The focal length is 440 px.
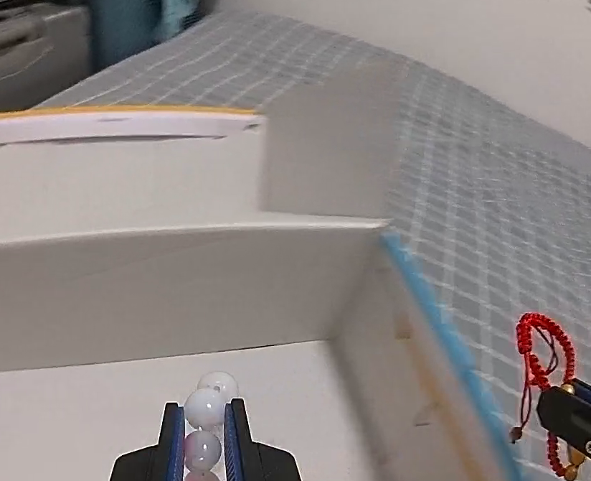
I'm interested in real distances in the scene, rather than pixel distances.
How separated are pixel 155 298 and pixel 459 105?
938 mm

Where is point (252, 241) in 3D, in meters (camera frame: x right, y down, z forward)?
(-0.025, 0.001, 0.261)

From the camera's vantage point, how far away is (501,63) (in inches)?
40.60

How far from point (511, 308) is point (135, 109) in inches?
18.98

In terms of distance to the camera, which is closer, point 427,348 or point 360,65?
point 427,348

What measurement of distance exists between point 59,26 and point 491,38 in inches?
39.79

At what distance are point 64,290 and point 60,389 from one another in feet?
0.273

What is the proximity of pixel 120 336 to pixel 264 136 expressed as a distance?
29.9 centimetres

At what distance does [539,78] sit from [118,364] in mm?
1207

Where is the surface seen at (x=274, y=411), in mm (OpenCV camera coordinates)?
(-13, 120, 297)

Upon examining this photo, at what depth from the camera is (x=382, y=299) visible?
11.60 inches

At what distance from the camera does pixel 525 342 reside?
185mm

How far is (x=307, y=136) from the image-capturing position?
1.329ft

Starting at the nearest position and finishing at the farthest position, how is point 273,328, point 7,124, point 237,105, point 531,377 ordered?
point 531,377 → point 273,328 → point 7,124 → point 237,105

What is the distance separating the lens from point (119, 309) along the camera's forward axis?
0.257 meters

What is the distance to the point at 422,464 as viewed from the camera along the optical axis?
0.806ft

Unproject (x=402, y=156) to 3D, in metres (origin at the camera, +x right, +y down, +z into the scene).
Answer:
(0.188, -0.148, 0.742)

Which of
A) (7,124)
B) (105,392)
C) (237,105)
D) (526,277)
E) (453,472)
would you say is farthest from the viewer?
(237,105)

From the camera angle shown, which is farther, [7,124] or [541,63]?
[541,63]

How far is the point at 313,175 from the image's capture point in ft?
1.289

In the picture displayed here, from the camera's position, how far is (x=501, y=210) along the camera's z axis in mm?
702

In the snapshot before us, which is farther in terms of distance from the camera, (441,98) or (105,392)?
(441,98)

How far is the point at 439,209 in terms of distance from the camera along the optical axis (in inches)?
24.96
